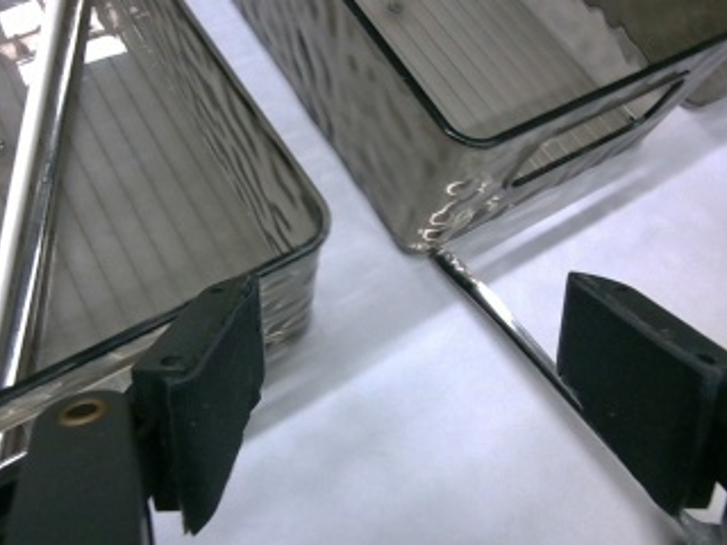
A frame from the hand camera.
**Question:** Between the spoon handle @ [496, 312] and the surface at [680, 128], what's the distance in millimetres?
**Answer:** ~157 millimeters

**Question:** Check whether the distance from the camera to the surface at [448, 110] exceeds 110 millimeters.
**Answer:** yes

**Question:** Need depth of the surface at [514, 180] from the camera. Report lengths in millimetres.
**Answer:** ~188 millimeters

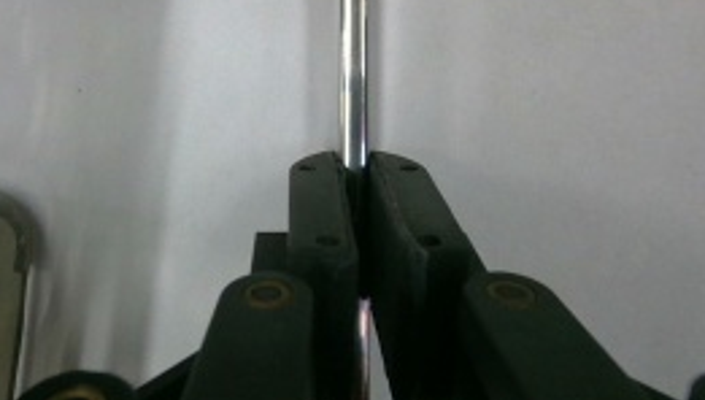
**Question:** Between the metal chopstick @ [355, 9] and the surface at [509, 22], what's the distance in millimetres?
**Answer:** ~29 millimeters

**Question:** Check whether the distance from the camera to the metal chopstick @ [355, 9] exceeds 250 millimeters.
**Answer:** no

**Question:** Need depth of the surface at [509, 22] from the camera. Report lengths in millimetres.
**Answer:** ~111 millimeters

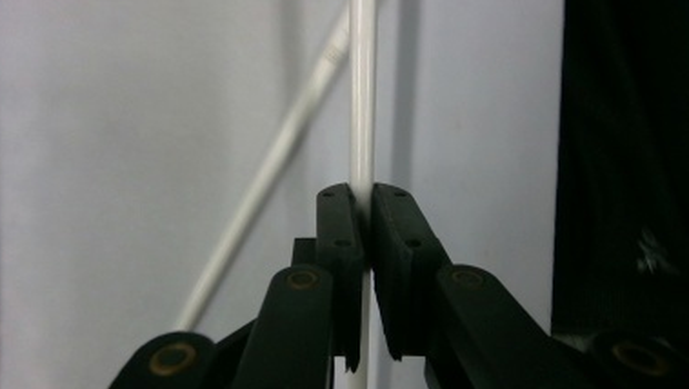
**Question:** Between the surface at [517, 209] and the white chopstick @ [362, 108], what's the distance in millimetres?
**Answer:** ~84 millimeters

**Question:** Check whether the distance from the camera to the surface at [579, 124] exceeds 290 millimeters.
**Answer:** no

**Question:** Need depth of the white chopstick @ [362, 108] from the camera. Report lengths in millimetres.
**Answer:** ~91 millimeters

